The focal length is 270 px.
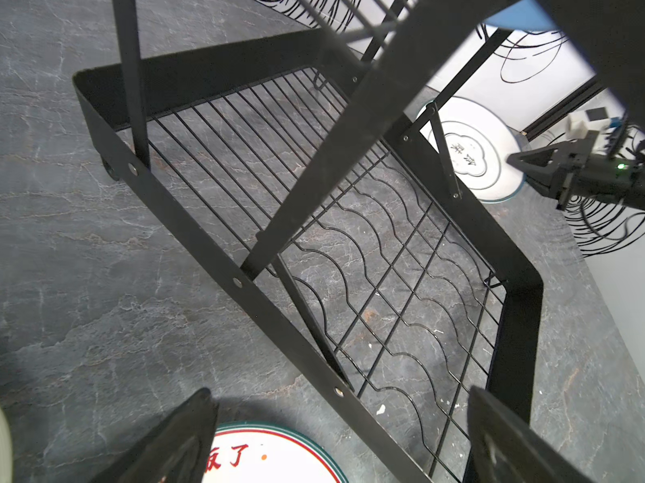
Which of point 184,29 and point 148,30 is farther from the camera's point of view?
point 184,29

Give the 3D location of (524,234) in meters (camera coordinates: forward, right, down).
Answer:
(0.497, 0.395, -0.014)

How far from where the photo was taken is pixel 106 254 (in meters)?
0.21

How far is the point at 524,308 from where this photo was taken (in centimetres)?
31.8

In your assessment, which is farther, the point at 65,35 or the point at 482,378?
the point at 482,378

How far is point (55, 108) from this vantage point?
0.23 metres

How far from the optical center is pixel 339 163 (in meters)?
0.09

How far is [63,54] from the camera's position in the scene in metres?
0.25

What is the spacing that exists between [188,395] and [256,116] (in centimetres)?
26.5

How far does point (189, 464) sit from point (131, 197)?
0.21 metres

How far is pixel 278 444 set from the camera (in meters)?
0.19

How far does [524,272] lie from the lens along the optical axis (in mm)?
337

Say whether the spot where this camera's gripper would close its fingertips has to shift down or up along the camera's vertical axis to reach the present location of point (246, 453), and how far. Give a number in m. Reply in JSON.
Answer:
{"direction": "down", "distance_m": 0.083}

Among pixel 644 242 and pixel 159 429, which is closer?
pixel 159 429

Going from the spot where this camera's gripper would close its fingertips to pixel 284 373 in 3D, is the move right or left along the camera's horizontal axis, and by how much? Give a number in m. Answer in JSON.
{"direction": "left", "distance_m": 0.038}

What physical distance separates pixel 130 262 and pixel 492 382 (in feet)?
1.18

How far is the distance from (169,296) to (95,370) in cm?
5.7

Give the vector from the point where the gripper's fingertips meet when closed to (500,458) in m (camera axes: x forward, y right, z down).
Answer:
(-0.023, 0.043, 0.006)

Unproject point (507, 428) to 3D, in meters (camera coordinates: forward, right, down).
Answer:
(0.069, 0.051, 0.048)

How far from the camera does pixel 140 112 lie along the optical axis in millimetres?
146

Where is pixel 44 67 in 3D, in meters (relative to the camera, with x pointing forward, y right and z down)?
(0.243, -0.228, -0.136)

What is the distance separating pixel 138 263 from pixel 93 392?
8.1cm

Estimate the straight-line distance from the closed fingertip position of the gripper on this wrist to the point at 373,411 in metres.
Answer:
0.18

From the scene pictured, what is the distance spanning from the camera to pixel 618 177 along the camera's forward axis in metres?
0.33

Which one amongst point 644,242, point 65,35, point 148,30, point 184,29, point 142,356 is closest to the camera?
point 142,356

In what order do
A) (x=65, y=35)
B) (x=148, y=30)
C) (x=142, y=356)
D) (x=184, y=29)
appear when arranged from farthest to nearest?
(x=184, y=29)
(x=148, y=30)
(x=65, y=35)
(x=142, y=356)

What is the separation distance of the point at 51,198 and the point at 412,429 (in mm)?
345
